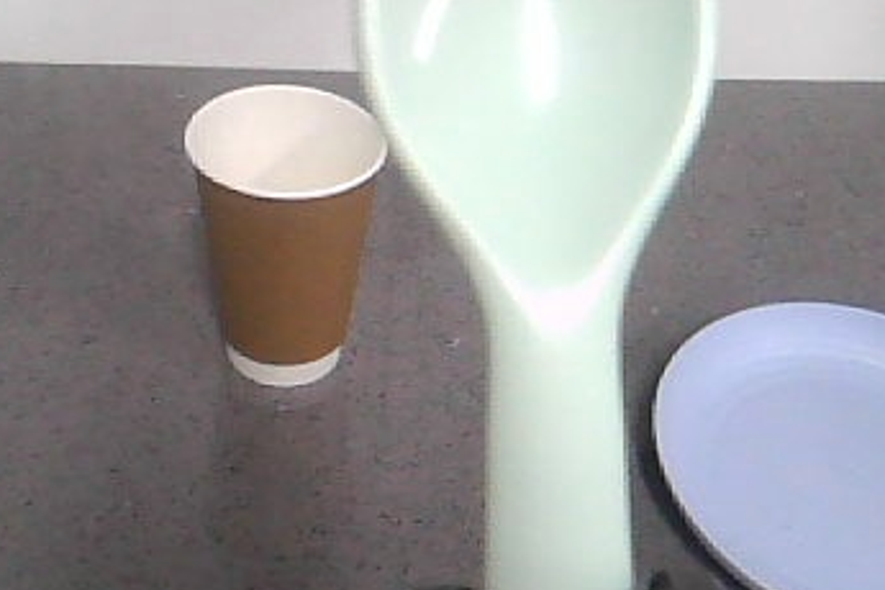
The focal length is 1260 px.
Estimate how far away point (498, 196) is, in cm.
13.2
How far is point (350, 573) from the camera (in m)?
0.490
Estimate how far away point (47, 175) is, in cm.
73.3
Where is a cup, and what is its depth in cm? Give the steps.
Pixel: (288, 157)
Edges: (273, 84), (331, 368)
Span in pixels = √((331 - 273)² + (368 - 84)²) = 290 px
Actual span ≈ 14.3 cm
Depth = focal length × actual span / span in pixels = 1260 × 14.3 / 290 = 62.1 cm
